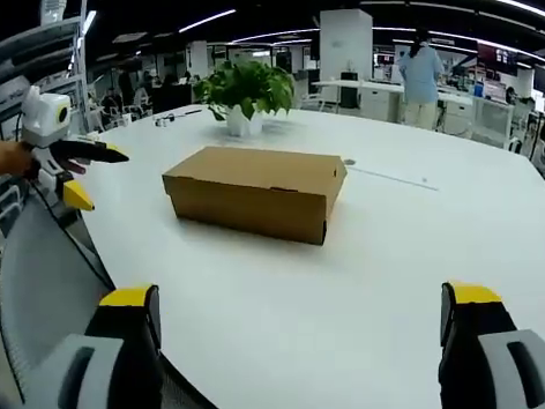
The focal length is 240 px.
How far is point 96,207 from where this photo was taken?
0.51m

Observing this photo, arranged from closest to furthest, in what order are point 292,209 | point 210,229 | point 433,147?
point 292,209 < point 210,229 < point 433,147

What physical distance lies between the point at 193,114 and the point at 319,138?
96.1 cm

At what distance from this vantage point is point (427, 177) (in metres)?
0.53

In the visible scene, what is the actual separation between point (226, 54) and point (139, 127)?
18.156 ft

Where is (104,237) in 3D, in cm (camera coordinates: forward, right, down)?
(41.0, -34.6, 7.6)

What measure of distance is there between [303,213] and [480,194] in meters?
0.46

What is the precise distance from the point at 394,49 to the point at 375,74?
3.716 feet

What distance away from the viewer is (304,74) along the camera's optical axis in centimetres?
515.8

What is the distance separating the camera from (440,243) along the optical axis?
1.089 feet

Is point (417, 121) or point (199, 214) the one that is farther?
point (417, 121)

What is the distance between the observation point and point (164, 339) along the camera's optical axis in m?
0.24

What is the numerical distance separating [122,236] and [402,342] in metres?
0.49

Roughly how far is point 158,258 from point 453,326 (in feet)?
1.30

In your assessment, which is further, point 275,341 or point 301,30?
point 301,30

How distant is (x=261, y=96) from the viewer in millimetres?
787

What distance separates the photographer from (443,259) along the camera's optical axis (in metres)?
0.30

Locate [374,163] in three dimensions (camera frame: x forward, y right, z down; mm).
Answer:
(620, 279, -110)

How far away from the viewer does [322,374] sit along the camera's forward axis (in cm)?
20.0

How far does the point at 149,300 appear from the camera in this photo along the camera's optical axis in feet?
0.30

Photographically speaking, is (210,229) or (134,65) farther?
(134,65)

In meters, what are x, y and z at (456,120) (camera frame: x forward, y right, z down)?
(2.167, 2.186, -0.962)

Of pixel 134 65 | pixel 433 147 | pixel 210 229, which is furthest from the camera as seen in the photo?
pixel 134 65
